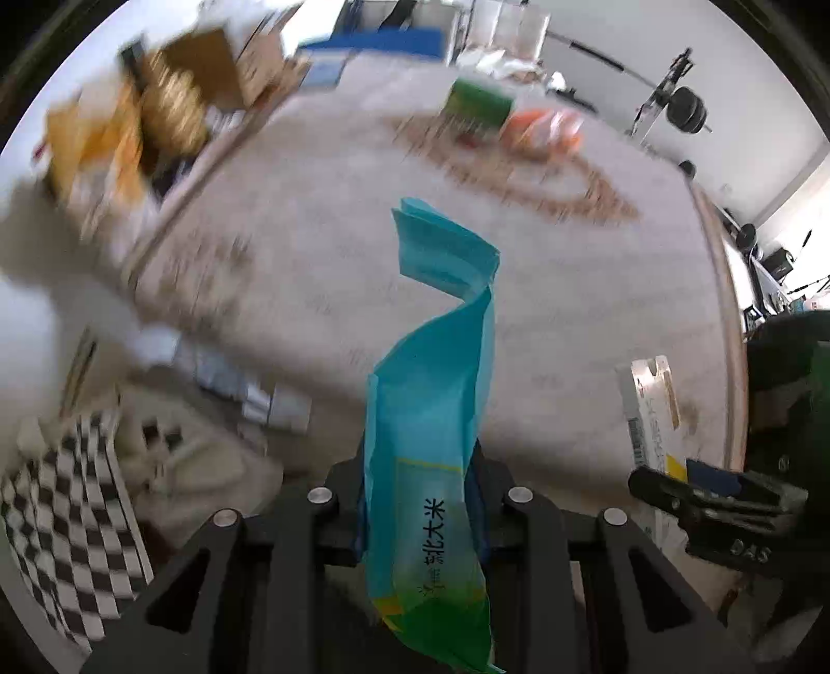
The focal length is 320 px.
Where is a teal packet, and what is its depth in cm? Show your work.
Position in the image: (430, 384)
Edges: (365, 436), (477, 435)
Size in the image = √((477 - 365)² + (436 - 435)²) = 112 px
Actual size ≈ 3.1 cm
Depth = focal length × actual size / size in the image = 320 × 3.1 / 112 = 8.9 cm
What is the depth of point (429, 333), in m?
0.090
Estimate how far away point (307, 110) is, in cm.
40.0
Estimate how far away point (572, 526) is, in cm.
6.6
